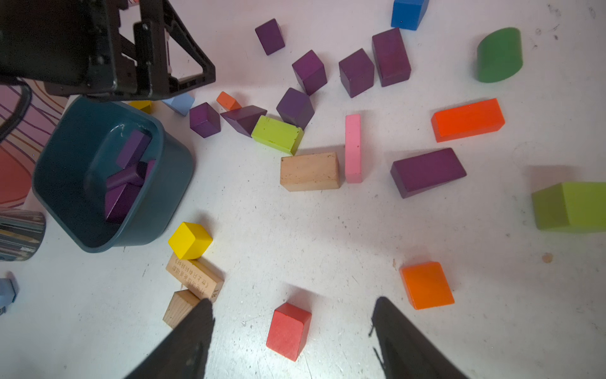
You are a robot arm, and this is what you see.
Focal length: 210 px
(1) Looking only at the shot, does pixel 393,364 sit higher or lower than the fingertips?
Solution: Lower
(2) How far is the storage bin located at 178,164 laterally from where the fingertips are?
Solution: Left 0.150 m
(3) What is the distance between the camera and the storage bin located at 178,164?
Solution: Approximately 0.275 m
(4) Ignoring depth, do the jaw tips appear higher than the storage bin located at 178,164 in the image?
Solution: No
